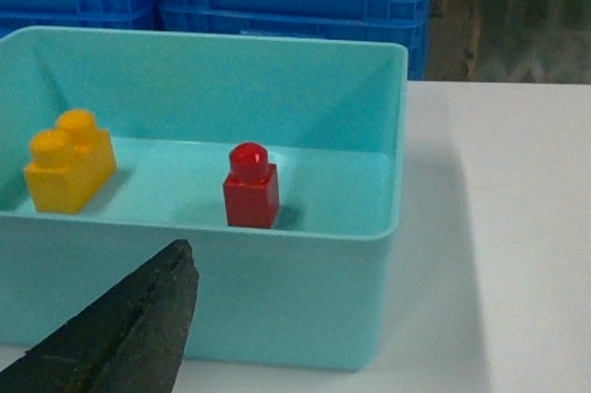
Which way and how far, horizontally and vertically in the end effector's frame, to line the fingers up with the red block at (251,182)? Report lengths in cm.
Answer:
10.0 centimeters to the left, 14.9 centimeters down.
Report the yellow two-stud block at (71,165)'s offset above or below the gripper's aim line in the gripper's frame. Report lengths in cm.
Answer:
14.7 centimeters down.
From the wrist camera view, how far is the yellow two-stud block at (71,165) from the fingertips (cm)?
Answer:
Roughly 37.1 centimeters.
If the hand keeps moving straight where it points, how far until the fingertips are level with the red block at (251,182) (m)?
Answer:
Roughly 0.236 meters.
